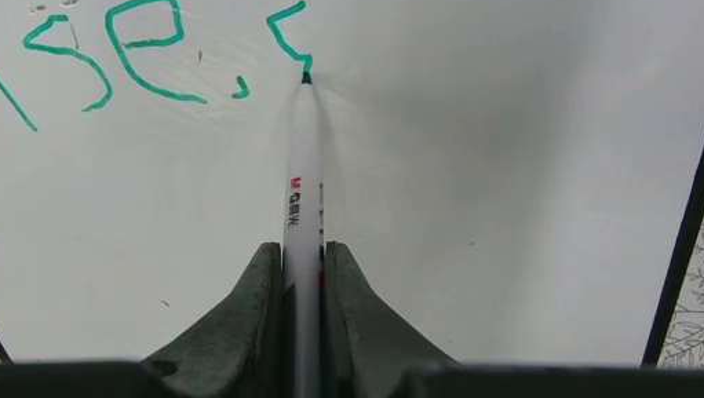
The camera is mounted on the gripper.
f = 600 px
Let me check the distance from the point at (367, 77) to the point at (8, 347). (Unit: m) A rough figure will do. 0.23 m
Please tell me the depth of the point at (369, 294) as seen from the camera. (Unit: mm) 109 mm
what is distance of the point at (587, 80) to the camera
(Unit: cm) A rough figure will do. 18 cm
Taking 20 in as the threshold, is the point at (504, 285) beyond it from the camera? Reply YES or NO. NO
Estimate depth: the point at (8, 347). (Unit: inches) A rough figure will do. 11 in
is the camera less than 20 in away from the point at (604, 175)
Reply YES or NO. YES
